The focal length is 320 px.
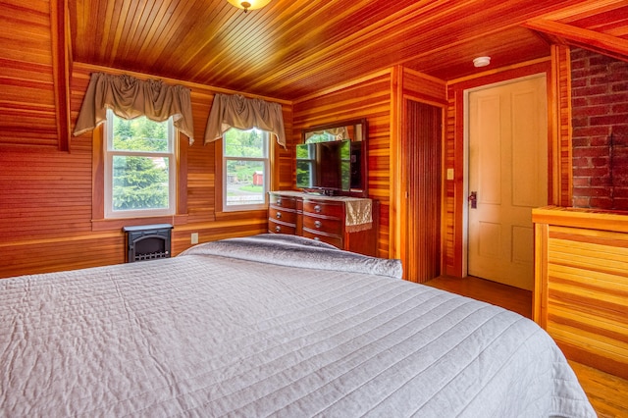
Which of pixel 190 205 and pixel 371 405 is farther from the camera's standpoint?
pixel 190 205

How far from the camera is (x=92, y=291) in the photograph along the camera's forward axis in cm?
121

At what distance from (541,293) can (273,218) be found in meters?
3.12

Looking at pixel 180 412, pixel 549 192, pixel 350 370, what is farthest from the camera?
pixel 549 192

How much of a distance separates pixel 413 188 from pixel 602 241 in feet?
5.84

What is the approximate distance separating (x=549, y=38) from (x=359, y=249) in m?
2.38

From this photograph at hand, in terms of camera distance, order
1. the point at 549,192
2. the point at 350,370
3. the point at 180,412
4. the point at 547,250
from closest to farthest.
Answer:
the point at 180,412
the point at 350,370
the point at 547,250
the point at 549,192

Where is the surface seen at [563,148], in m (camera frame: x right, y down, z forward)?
(1.94, -0.47, 2.51)

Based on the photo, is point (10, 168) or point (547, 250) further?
point (10, 168)

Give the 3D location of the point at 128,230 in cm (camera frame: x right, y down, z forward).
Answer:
(-204, 23, 354)

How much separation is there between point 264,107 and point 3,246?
325 cm

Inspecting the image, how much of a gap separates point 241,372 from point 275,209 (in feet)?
12.2

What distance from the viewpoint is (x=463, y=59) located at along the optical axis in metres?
3.20

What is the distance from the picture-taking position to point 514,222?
11.4 ft

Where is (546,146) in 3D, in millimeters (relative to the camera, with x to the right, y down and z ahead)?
(2300, -617, 3195)

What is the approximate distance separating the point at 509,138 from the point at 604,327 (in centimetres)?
214

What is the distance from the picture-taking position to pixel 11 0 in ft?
6.35

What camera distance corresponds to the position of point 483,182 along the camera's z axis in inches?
147

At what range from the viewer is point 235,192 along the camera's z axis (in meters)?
4.46

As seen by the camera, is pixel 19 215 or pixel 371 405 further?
pixel 19 215

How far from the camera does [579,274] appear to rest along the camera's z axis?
2076 mm

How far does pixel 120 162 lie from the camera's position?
3682mm

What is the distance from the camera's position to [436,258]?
12.9 ft
